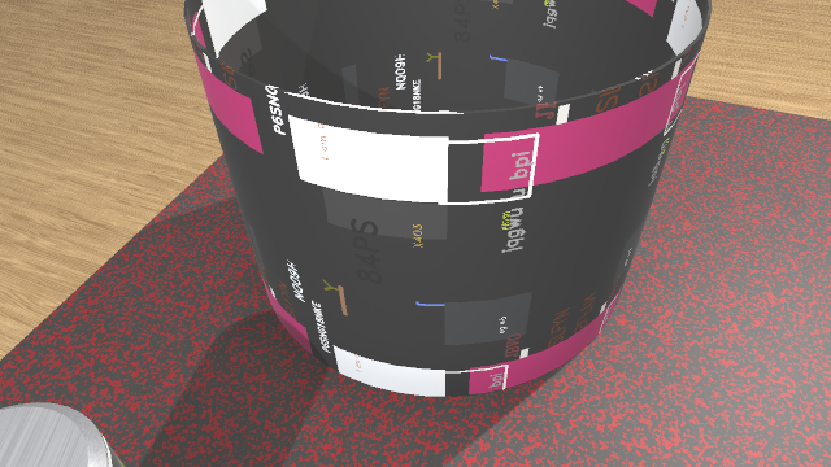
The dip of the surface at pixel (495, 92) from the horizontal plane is 89°.
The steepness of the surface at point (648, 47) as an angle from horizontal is 89°.
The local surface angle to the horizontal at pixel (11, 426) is 0°.
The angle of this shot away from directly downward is 47°.
